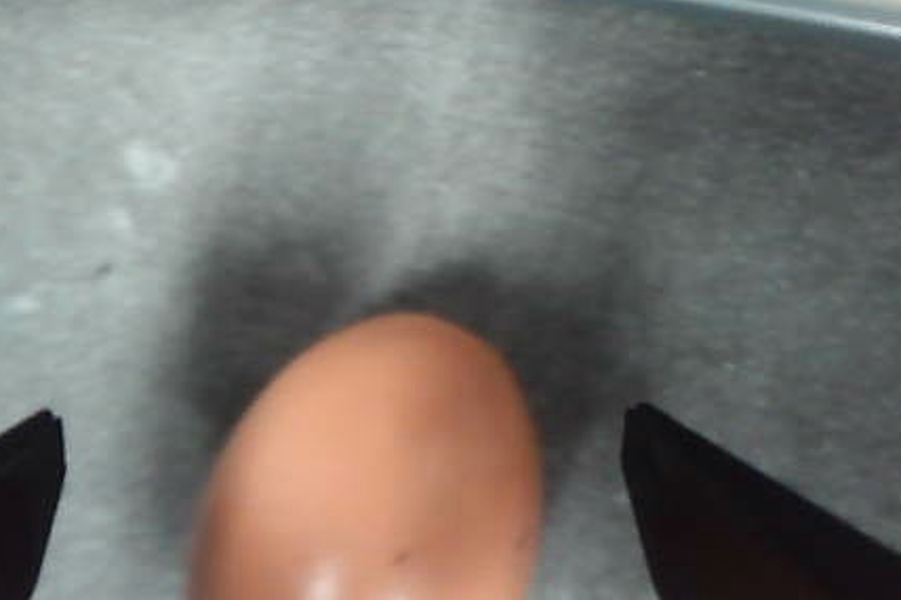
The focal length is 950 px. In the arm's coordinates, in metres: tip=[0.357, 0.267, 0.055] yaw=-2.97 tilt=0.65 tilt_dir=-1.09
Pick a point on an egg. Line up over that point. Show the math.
Egg: at (371, 523)
Where the gripper would land: (350, 437)
Offset right in the picture ≈ 0.006 m
Offset up in the picture ≈ -0.009 m
Picture right, in the arm's axes = (cos(yaw), sin(yaw)) = (cos(-2.97), sin(-2.97)) = (-0.985, -0.171)
Picture up, in the arm's axes = (-sin(yaw), cos(yaw)) = (0.171, -0.985)
Move = offset right × picture right + offset up × picture up = 0.006 × (-0.985, -0.171) + (-0.009) × (0.171, -0.985) = (-0.007, 0.008) m
New position = tip + move = (0.357, 0.267) + (-0.007, 0.008) = (0.350, 0.275) m
Distance to move = √((-0.007)² + 0.008²) = 0.011 m
Lined up before moving (within 0.02 m)? 0.011 < 0.02, so yes
